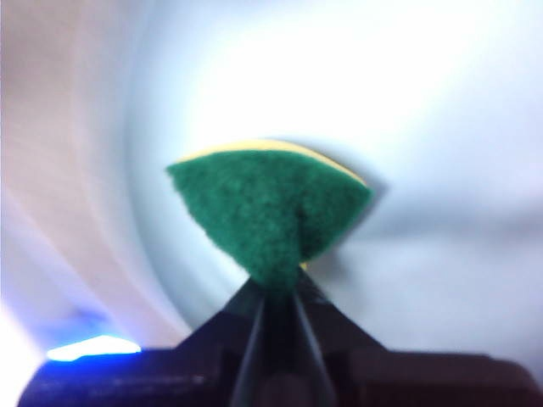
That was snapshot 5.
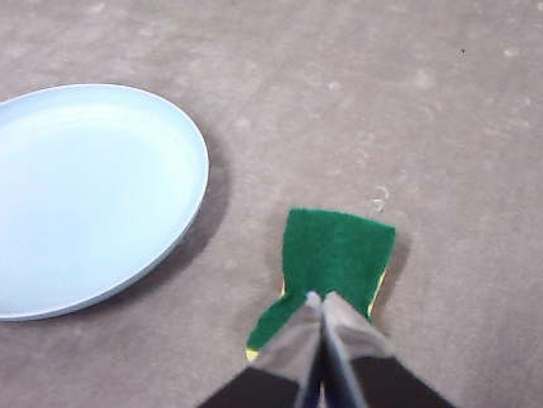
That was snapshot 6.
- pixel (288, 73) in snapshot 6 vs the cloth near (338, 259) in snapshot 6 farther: pixel (288, 73) in snapshot 6
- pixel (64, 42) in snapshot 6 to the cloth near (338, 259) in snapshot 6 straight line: 0.355 m
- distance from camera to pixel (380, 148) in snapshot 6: 0.429 m
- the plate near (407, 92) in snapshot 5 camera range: 0.146 m
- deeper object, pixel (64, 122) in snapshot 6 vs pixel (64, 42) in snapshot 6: pixel (64, 42) in snapshot 6
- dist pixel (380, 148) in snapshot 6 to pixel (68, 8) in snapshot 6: 0.347 m
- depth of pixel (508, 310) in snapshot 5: 0.184 m
